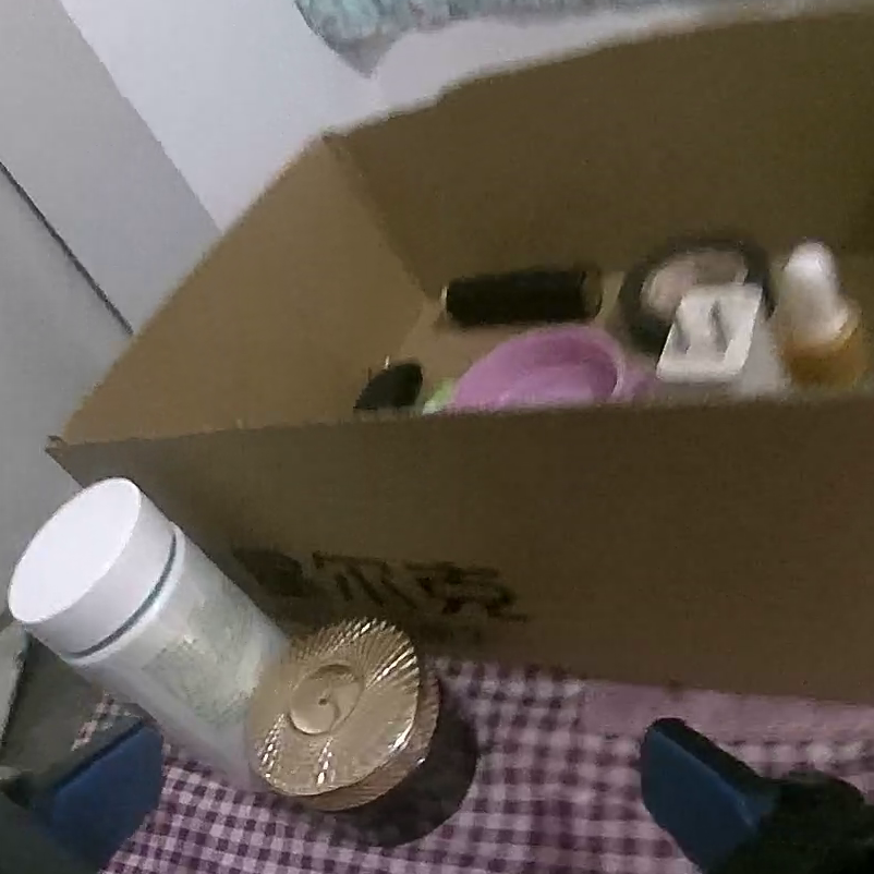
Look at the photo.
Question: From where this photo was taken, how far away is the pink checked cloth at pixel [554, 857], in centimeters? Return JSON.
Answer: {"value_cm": 20.9}

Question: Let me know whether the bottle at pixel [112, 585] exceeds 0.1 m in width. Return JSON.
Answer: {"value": false}

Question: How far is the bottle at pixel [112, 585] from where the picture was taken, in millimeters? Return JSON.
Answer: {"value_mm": 205}

